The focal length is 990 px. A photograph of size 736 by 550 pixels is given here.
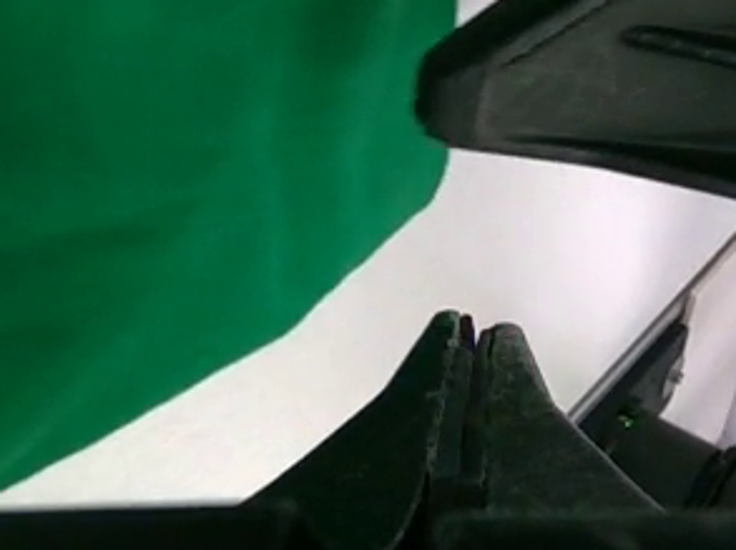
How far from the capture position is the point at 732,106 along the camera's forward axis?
158 millimetres

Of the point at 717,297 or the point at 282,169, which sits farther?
the point at 717,297

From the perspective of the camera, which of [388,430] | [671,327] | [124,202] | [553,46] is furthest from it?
[671,327]

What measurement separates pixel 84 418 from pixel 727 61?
0.141 metres

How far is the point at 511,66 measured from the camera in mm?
149

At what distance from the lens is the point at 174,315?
21.3 centimetres

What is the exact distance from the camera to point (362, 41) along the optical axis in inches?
8.90

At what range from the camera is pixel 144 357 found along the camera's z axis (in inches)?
8.32

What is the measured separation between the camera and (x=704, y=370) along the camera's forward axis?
708 mm

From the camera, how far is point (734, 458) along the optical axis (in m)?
0.508

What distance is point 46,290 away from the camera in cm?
18.2

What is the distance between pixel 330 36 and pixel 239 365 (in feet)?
0.288

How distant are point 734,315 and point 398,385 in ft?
2.185

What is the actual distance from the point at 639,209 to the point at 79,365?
0.318 meters

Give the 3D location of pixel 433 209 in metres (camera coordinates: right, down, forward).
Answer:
(0.020, -0.020, 0.300)

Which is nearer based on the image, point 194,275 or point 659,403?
point 194,275

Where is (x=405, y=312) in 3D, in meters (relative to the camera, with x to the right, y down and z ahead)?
(0.013, 0.012, 0.314)

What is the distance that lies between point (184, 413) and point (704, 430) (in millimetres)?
654

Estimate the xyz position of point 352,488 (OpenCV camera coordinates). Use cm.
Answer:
(-0.1, 1.8, 8.4)

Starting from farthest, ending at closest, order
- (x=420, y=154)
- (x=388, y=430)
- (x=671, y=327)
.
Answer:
(x=671, y=327), (x=420, y=154), (x=388, y=430)

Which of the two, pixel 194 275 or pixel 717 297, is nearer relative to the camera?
pixel 194 275

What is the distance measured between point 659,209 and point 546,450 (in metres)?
0.413

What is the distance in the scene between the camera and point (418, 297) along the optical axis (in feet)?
1.037
